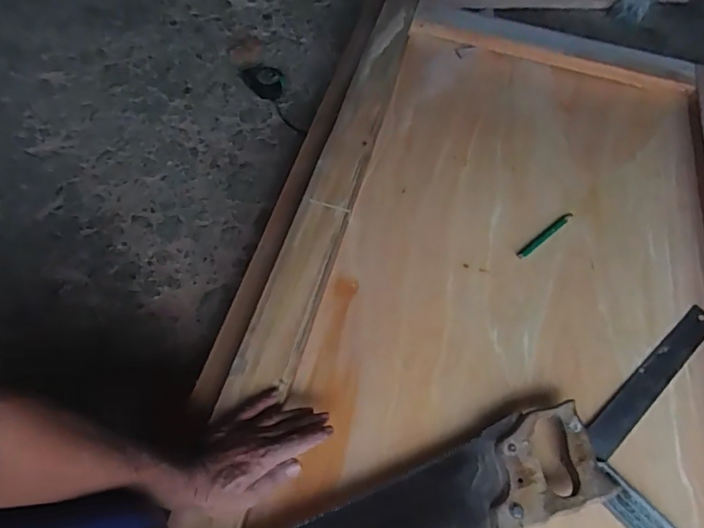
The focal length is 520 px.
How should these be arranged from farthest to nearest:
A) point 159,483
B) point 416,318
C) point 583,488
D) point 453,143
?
point 453,143 > point 416,318 > point 583,488 > point 159,483

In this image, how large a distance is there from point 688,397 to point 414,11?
2.903 ft

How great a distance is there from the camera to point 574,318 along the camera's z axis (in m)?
0.759

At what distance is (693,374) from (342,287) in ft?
1.671

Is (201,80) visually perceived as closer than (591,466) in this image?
No

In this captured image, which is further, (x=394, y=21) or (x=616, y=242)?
(x=394, y=21)

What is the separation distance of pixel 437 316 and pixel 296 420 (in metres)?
0.260

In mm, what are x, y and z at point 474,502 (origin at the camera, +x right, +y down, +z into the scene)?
(139, 269, 582)

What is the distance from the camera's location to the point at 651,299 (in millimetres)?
773

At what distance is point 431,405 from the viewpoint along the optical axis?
666mm

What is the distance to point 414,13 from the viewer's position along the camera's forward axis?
1.078 meters

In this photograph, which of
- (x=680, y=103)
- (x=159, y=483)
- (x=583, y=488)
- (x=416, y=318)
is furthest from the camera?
(x=680, y=103)

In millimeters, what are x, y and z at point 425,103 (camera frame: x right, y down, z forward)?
(137, -296, 950)

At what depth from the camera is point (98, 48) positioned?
40.51 inches

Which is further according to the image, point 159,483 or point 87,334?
point 87,334

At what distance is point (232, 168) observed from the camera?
3.141 ft

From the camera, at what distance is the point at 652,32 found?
131.4 centimetres

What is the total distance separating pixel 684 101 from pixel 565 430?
77.8 centimetres

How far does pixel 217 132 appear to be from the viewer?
3.251ft

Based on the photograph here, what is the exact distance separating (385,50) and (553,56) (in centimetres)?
38.1

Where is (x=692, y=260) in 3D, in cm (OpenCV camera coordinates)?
(54.4, -0.5, 81.1)

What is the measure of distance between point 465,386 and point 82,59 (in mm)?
940

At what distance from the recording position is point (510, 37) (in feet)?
3.625
